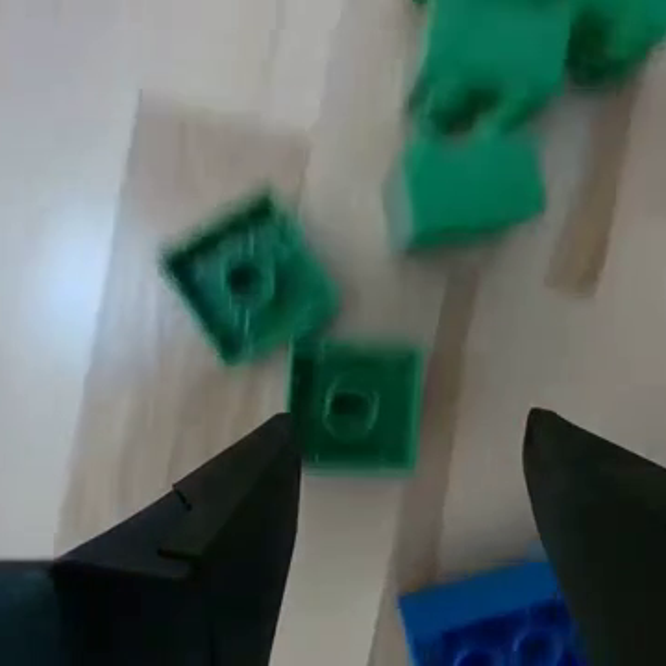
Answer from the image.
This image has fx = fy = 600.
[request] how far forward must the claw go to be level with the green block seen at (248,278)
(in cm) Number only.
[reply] 4.1
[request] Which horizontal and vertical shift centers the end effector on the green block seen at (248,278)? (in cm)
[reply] 3.5 left, 2.1 up
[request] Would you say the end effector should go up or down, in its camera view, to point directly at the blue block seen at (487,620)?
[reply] down
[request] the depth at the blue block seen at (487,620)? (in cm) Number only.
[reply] 15.5
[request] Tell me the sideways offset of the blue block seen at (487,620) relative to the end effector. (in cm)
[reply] 2.4 right
